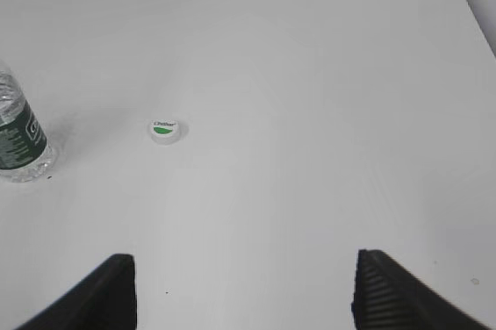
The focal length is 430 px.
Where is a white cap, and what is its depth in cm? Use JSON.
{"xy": [164, 131], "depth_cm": 44.8}
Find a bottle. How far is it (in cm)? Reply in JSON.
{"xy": [6, 133], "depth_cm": 36.7}
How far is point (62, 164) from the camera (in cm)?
43.5
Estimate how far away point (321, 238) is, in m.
0.39
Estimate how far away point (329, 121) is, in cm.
47.8
